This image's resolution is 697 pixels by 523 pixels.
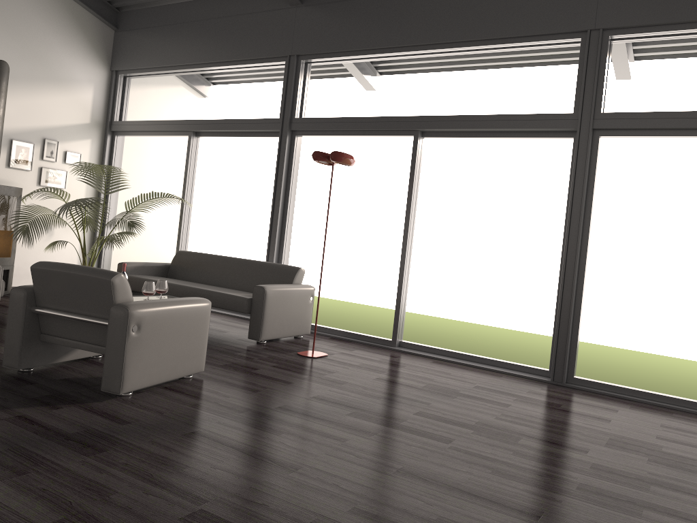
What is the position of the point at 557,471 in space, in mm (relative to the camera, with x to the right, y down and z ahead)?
(1047, 1171, 3027)

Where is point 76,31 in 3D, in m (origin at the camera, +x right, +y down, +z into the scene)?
(-3.64, -2.76, 8.08)

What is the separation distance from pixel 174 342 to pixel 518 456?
215 cm

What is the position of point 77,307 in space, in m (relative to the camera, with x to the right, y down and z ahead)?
(-1.63, 0.42, 3.64)

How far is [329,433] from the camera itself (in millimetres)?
3239

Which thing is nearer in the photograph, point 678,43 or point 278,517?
point 278,517

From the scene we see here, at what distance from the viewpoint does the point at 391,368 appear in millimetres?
5128

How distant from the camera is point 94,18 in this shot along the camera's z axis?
27.2ft

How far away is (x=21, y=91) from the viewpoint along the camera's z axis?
7522 millimetres

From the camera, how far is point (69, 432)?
9.35 feet

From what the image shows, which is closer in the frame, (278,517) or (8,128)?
(278,517)

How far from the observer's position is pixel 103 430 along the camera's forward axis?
9.60 feet

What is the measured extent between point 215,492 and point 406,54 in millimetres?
4961

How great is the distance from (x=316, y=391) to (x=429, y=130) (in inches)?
120

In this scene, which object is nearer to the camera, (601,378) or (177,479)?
(177,479)

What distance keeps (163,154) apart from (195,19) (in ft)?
8.19

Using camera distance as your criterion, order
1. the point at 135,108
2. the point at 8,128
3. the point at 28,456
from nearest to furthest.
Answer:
the point at 28,456 < the point at 8,128 < the point at 135,108

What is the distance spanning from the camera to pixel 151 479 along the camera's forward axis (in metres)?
2.43

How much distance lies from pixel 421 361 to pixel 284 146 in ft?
9.54

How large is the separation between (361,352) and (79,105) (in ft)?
17.6

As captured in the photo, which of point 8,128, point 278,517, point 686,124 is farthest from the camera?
point 8,128

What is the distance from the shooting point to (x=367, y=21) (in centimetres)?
638

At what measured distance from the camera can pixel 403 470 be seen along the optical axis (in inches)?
111
